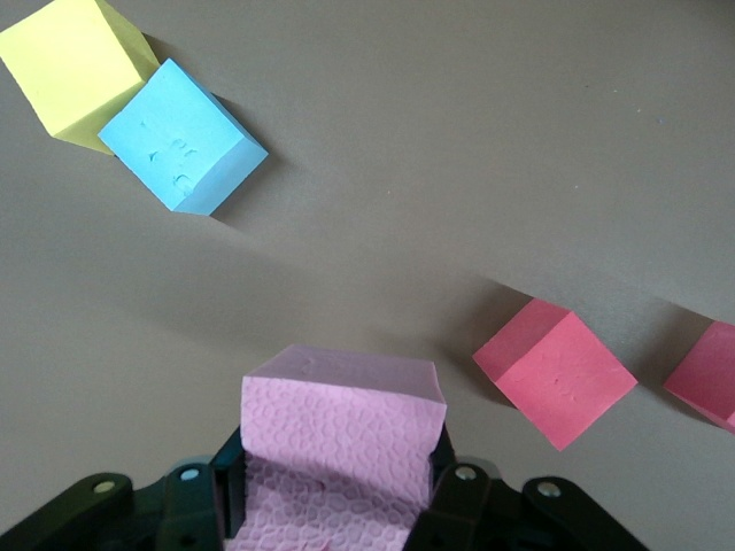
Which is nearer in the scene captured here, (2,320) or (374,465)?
(374,465)

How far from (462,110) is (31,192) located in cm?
30.8

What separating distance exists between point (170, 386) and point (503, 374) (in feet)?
0.773

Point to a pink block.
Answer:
[340,431]

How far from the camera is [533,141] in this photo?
0.302 metres

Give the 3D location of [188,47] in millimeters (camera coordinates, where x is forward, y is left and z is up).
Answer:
(301, 124, 159)

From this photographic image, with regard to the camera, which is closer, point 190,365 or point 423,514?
point 423,514

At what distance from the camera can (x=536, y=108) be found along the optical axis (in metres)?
0.300

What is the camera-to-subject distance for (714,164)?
0.301 m

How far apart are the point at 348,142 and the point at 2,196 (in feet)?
0.816

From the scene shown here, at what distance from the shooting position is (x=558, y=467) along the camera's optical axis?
32.7 cm

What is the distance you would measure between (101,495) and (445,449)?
7.9 cm

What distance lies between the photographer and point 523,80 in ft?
0.979

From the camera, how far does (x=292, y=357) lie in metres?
0.145

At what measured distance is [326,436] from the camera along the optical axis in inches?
4.69

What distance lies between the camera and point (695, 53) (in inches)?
11.58

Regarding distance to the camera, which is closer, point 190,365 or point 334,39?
point 334,39

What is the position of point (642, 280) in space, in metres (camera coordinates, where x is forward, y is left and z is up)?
(0.311, -0.191, 0.000)
